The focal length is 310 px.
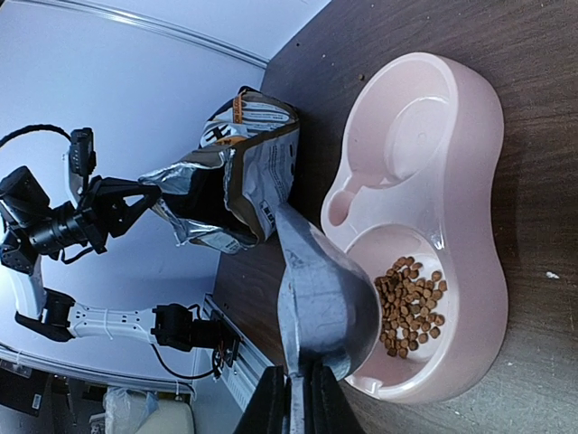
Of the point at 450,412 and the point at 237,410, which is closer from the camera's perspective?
the point at 450,412

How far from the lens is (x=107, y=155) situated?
2.287ft

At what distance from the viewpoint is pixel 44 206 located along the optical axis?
30.5 cm

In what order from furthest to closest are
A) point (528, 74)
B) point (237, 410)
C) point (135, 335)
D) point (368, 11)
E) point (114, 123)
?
point (114, 123), point (135, 335), point (237, 410), point (368, 11), point (528, 74)

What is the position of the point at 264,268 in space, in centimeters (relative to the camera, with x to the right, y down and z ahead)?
(-5.1, 9.3, 52.1)

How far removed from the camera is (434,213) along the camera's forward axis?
18.5 cm

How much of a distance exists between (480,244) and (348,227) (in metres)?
0.115

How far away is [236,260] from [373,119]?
46.2 cm

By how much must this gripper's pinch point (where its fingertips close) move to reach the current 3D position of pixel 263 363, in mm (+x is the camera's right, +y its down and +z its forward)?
(-50, 181, 357)

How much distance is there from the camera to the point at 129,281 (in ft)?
2.383

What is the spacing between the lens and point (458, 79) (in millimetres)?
189

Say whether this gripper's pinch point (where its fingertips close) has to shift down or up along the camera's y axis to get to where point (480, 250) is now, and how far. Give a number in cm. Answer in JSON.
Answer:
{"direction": "up", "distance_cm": 3.1}

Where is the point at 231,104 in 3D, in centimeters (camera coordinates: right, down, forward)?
(-9.9, -17.6, 46.1)

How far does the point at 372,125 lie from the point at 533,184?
171mm

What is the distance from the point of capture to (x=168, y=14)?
2.329 feet

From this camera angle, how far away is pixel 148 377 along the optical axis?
731mm

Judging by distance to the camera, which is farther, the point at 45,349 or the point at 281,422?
the point at 45,349

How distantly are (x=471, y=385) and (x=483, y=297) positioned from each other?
68mm

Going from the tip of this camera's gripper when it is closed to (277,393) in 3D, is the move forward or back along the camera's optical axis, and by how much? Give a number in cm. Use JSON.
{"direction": "back", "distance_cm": 1.9}

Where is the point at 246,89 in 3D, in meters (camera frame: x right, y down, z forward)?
(-0.089, -0.235, 0.536)

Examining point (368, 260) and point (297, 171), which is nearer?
point (368, 260)

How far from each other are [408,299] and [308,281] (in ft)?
0.569

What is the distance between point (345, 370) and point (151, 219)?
0.775 metres

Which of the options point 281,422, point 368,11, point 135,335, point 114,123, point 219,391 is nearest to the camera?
point 281,422

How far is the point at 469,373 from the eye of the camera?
158 mm

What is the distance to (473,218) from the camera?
186mm

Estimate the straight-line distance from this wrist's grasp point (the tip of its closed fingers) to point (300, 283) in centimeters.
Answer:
3.3
